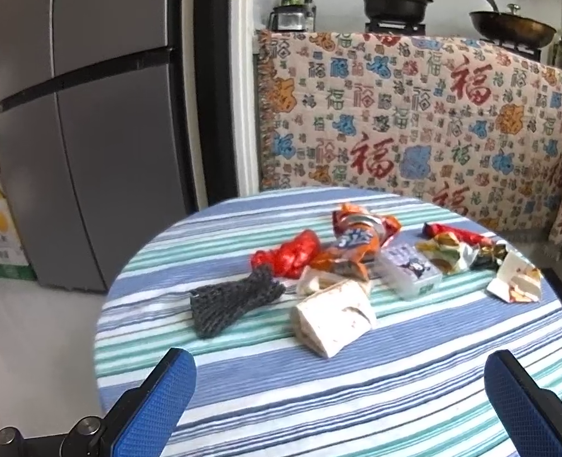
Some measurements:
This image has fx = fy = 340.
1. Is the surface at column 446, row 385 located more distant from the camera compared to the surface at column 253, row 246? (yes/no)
no
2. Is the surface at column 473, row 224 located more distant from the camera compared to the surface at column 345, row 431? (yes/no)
yes
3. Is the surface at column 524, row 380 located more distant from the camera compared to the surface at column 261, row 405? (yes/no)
no
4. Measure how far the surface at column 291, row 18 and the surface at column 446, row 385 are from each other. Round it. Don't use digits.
ninety-four centimetres
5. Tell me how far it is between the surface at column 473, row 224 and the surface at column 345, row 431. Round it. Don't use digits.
forty-nine centimetres
